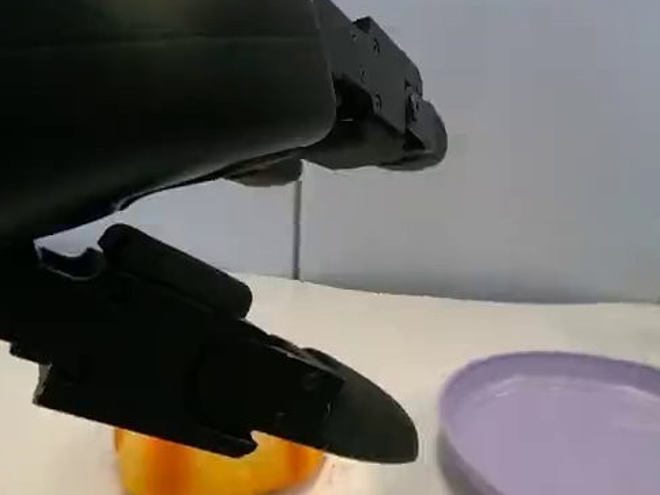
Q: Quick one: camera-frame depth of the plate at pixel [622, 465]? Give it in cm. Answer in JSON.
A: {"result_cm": 27.9}
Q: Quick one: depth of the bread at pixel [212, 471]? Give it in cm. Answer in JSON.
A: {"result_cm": 23.1}
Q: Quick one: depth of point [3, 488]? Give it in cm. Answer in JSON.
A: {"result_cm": 24.9}
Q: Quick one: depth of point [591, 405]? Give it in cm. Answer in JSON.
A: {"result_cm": 33.8}
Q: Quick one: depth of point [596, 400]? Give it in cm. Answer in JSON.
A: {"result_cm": 34.3}
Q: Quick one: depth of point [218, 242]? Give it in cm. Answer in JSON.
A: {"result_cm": 59.6}
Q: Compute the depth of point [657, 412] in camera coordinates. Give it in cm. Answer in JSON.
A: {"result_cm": 33.0}
